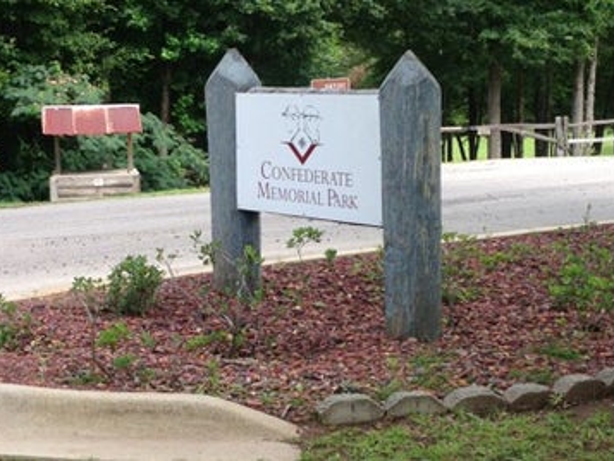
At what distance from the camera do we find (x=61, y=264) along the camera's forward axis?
33.9 ft

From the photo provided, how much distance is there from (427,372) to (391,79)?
1.51 m

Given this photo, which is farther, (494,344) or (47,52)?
(47,52)

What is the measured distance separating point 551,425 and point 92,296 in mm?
3263

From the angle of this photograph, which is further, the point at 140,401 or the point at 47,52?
the point at 47,52

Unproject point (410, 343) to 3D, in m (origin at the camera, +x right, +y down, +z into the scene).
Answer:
(0.53, 0.58, 6.19)

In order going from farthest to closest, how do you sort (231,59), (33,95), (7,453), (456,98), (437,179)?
(456,98), (33,95), (231,59), (437,179), (7,453)

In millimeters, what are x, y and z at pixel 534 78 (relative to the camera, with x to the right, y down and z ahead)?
(7593, -5093, 40655)

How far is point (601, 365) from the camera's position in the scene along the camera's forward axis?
5722 mm

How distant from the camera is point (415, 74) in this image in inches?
239

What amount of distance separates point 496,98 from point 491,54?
177 centimetres

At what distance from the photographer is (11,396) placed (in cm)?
516

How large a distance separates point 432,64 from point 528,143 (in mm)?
20902

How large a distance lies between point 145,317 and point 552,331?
2.30 m

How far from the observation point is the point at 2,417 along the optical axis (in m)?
5.14

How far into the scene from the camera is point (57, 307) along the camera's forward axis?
7.23 m

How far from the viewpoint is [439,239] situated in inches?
246

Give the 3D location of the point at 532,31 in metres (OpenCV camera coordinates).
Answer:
(5.28, -4.66, 28.48)

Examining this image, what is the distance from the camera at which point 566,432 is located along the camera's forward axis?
484 centimetres

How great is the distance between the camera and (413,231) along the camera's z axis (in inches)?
241

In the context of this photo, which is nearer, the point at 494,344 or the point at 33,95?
the point at 494,344

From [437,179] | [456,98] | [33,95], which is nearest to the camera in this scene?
[437,179]

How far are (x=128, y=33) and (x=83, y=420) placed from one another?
2051 centimetres
